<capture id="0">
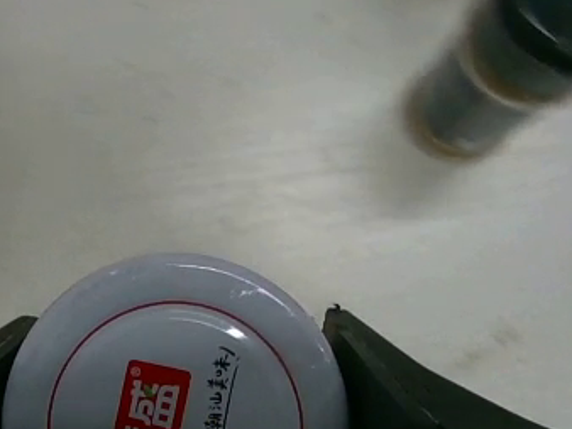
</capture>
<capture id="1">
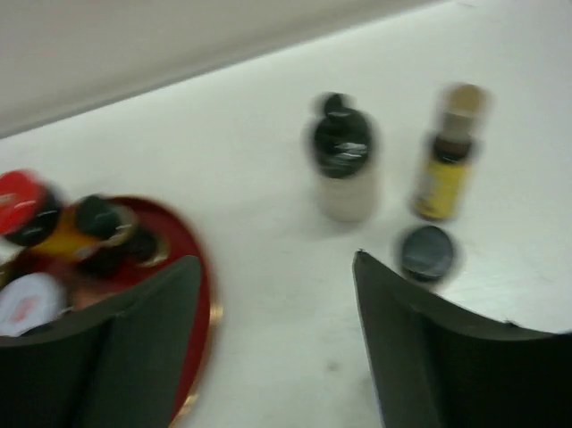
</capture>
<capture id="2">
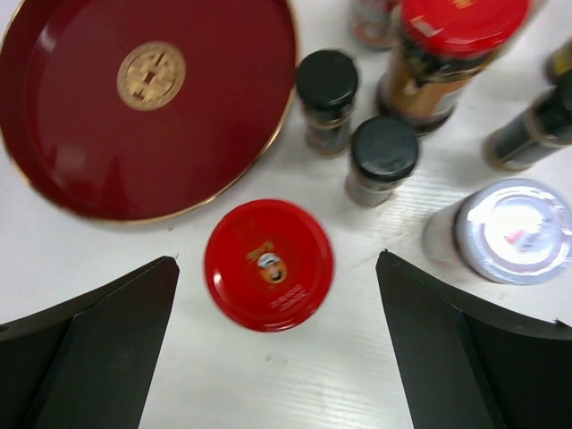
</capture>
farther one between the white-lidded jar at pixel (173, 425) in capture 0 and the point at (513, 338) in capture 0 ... the point at (513, 338) in capture 0
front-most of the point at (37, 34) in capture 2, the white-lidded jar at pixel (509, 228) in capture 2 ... the white-lidded jar at pixel (509, 228) in capture 2
